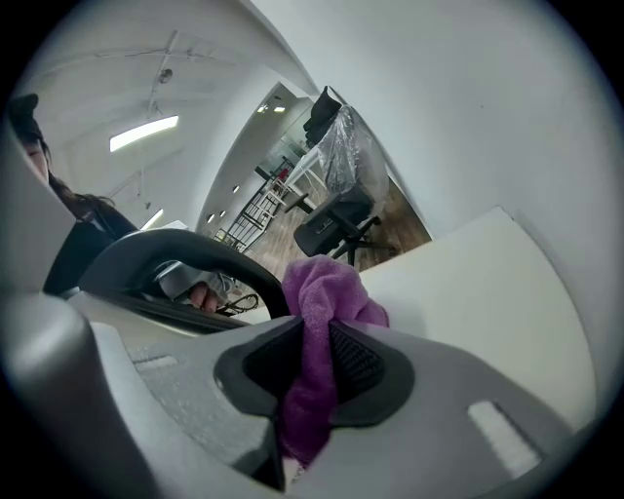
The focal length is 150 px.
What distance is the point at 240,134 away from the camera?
2279 millimetres

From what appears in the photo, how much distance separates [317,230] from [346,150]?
462 mm

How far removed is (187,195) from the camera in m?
3.035

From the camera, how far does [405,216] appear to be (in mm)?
926

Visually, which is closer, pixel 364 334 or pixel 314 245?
pixel 364 334

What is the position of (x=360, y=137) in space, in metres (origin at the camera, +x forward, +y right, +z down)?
(0.574, 0.200, -0.487)

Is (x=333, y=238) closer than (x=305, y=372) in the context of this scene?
No

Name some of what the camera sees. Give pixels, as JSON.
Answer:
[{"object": "purple cloth", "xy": [325, 291]}]

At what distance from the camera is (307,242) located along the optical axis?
84.9 cm

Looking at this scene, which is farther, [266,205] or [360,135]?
[266,205]

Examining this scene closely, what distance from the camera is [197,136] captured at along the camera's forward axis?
209.6 cm

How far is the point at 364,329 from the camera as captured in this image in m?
0.082

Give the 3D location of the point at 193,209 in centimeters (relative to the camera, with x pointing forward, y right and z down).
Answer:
(337.6, -345.8, -99.0)

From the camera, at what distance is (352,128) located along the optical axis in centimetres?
56.3

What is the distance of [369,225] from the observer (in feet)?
3.478

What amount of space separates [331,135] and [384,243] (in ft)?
2.454

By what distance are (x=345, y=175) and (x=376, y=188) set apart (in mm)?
182

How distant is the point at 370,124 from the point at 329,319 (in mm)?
652
